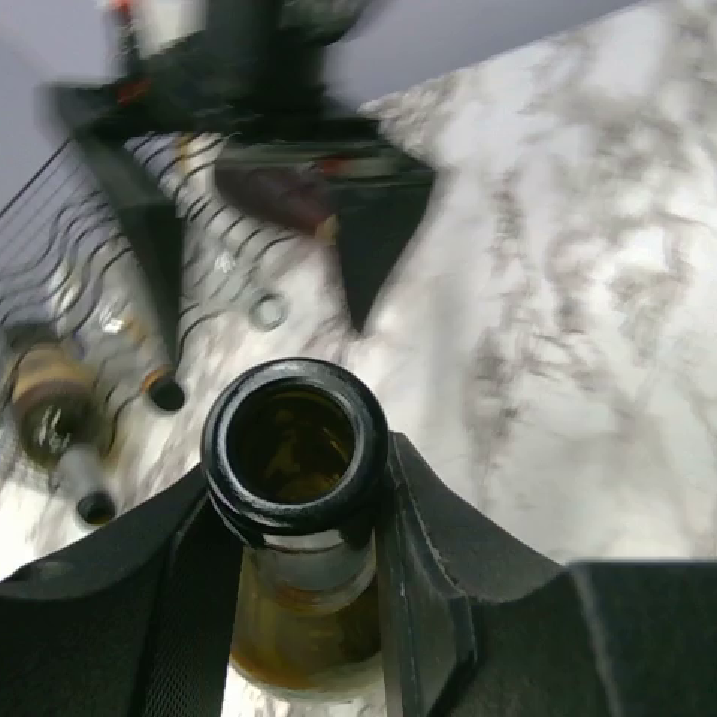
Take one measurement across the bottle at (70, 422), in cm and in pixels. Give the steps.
True size ~ 6.6 cm
Opposite edges: (18, 435), (100, 415)
Size in the image = sqrt((100 - 18)**2 + (435 - 415)**2) = 84 px
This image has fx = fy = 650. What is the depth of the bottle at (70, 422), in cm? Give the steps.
Depth = focal length * true size / size in the image = 650 * 6.6 / 84 = 51.1 cm
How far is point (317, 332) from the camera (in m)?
0.510
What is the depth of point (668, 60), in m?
0.465
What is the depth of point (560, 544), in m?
0.332
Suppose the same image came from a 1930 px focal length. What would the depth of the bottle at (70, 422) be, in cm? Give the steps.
Depth = focal length * true size / size in the image = 1930 * 6.6 / 84 = 151.6 cm
